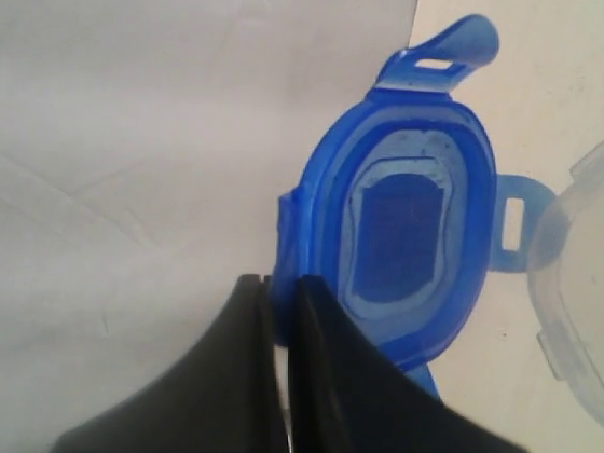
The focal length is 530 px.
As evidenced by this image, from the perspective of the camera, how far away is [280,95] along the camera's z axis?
1.681 ft

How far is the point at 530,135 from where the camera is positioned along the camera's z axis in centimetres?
39.1

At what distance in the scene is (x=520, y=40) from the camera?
1.329ft

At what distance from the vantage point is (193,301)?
52.4 centimetres

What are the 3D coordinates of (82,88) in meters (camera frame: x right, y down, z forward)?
(-0.189, -0.119, 0.450)

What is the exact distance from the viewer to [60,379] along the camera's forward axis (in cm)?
49.1

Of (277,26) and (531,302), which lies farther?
(277,26)

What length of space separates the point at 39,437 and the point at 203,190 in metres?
0.269

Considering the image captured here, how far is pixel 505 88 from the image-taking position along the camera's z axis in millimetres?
417

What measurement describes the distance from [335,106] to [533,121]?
0.202m

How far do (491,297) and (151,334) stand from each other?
0.310 metres

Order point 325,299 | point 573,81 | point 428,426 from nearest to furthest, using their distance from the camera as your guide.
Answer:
point 428,426 → point 325,299 → point 573,81

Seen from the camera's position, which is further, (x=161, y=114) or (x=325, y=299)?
(x=161, y=114)

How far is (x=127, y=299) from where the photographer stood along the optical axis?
49.9 centimetres

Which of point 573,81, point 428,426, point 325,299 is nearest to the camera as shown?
point 428,426

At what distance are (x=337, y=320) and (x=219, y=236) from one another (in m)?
0.431

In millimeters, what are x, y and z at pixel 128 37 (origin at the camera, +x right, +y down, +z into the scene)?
(-151, -165, 455)

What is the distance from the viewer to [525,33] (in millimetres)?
401

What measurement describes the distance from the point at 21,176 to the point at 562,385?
0.441 meters

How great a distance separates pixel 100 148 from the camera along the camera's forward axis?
1.525 ft

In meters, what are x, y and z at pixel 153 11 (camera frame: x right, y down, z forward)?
(-0.130, -0.189, 0.458)

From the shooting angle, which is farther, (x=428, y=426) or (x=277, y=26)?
(x=277, y=26)

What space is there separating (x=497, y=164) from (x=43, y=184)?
0.378 meters
